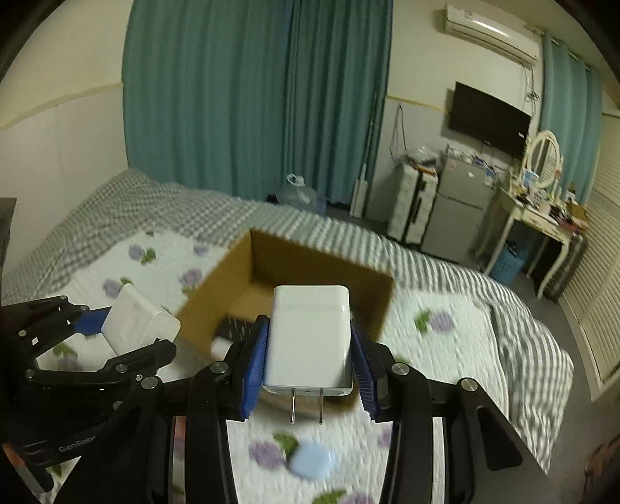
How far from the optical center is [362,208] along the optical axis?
2.222 metres

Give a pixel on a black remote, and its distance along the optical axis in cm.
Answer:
[233, 330], 32.2 cm

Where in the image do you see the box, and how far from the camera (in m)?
[294,263], 0.357 m

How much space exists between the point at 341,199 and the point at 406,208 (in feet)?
2.690

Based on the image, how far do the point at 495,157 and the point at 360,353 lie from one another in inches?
86.83

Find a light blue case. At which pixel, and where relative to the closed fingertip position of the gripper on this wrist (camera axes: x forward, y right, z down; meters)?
(312, 463), offset (0.073, 0.002, 0.198)

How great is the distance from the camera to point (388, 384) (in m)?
0.070

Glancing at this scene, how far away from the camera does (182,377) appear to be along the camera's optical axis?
0.277 m

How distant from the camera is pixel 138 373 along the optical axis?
9.5cm

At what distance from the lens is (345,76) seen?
1597 mm

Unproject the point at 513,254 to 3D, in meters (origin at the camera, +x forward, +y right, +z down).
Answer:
(1.390, 1.621, -0.049)

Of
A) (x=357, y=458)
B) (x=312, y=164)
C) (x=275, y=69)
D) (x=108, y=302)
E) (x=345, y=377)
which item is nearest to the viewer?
(x=345, y=377)

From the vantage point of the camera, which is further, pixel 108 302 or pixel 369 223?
pixel 369 223

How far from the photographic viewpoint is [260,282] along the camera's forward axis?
0.409m

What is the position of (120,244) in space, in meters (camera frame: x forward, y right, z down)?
(0.396, -0.409, -0.033)

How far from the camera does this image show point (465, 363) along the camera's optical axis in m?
0.275

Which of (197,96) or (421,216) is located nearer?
(197,96)

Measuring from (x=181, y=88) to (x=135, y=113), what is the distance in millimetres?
318

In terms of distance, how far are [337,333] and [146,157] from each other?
4.380 ft

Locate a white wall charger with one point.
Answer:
(310, 340)

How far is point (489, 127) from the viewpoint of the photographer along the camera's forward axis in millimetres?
1274
